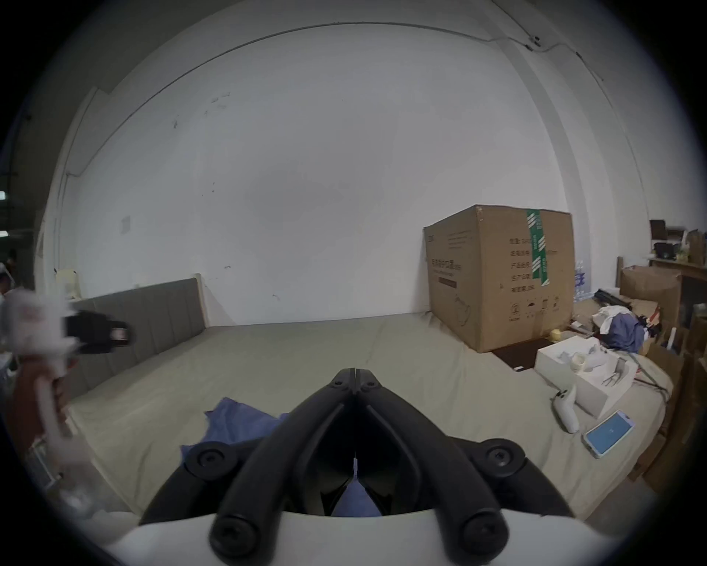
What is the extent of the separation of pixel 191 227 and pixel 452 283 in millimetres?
1683

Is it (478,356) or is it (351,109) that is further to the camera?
(351,109)

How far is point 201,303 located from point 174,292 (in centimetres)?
27.3

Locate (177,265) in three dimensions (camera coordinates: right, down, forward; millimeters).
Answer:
(-1330, -135, 1221)

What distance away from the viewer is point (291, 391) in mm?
520

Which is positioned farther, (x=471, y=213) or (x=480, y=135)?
(x=480, y=135)

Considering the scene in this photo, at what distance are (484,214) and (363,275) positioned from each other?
2.509 ft

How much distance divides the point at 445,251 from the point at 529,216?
0.405 m

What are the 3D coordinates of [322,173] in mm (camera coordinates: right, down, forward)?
(-184, -661, 1148)

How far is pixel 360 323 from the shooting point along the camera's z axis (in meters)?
1.104

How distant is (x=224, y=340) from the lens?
38.02 inches

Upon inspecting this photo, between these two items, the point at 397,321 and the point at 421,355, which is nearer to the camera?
the point at 421,355

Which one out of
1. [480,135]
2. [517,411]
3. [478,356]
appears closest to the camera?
[517,411]

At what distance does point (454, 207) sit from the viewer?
114.6 cm

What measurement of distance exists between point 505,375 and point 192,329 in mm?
1589

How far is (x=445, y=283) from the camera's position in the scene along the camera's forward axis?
0.922m

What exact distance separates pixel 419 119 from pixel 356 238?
93.9 cm

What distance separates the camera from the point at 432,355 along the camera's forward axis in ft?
2.167

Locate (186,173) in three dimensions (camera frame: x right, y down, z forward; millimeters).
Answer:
(-1296, -850, 1135)

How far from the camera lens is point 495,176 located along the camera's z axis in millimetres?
1100

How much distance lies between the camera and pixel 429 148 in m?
1.102

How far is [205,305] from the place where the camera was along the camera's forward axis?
4.107 feet

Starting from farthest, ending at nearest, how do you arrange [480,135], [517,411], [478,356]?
[480,135], [478,356], [517,411]
